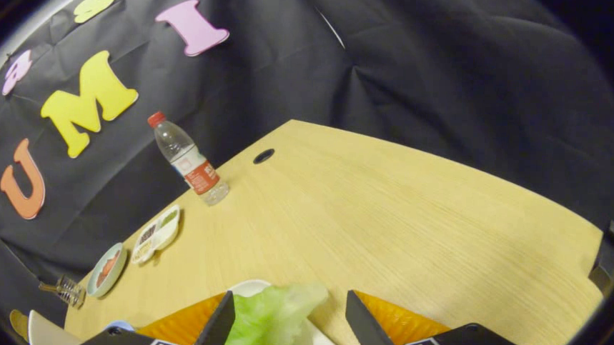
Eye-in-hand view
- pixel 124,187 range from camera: 605 mm
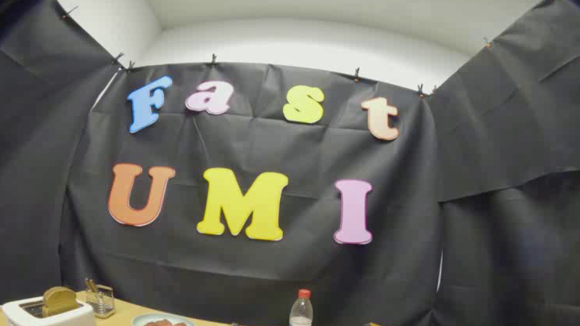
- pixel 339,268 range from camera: 926 mm
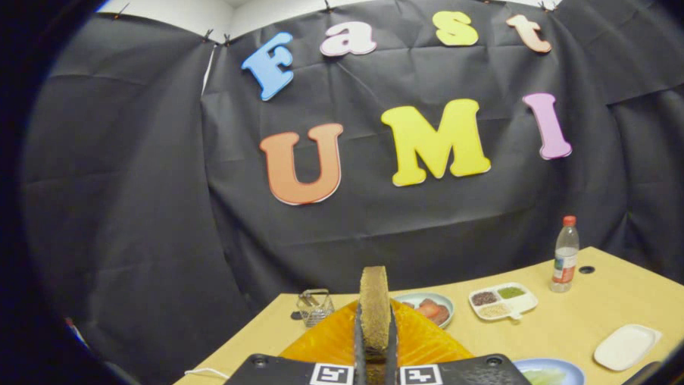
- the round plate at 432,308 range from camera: 515 mm
